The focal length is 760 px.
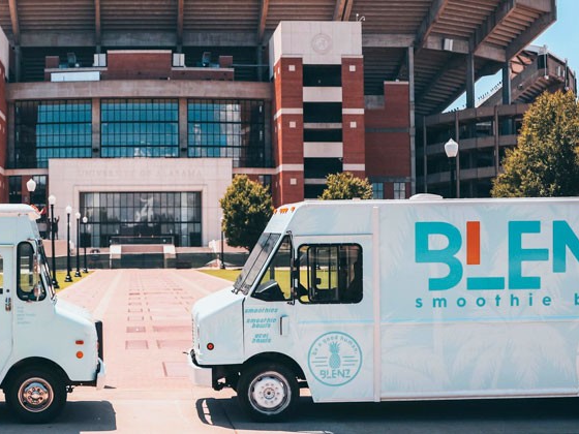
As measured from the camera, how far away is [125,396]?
10619 mm

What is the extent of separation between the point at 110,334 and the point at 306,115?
64.2 m

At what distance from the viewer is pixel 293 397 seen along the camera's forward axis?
30.0 ft

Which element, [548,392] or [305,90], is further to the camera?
[305,90]

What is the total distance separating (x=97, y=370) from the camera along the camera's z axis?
8972mm

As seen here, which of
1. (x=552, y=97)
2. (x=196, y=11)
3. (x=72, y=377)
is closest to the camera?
(x=72, y=377)

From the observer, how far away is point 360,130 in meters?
79.5

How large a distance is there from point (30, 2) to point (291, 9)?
84.1ft

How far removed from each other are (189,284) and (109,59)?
1769 inches

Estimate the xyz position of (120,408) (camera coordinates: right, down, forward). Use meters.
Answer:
(-2.24, 2.54, 9.81)

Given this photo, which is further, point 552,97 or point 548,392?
point 552,97

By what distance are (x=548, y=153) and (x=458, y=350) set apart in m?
43.6

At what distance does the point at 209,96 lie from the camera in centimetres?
7872

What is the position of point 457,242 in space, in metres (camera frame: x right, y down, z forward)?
(1.99, 0.31, 9.49)

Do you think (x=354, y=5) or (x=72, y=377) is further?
(x=354, y=5)

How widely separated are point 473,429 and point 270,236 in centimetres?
327

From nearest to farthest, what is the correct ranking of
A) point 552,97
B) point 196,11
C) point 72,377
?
1. point 72,377
2. point 552,97
3. point 196,11

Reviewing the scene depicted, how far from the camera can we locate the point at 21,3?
71.0m

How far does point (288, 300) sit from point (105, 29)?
74.1 m

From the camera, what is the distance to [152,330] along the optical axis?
58.9 ft

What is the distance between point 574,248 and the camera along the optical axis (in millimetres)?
9725

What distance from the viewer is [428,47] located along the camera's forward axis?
80.7 meters

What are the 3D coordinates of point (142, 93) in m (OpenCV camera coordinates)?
(-15.21, -12.76, 76.75)
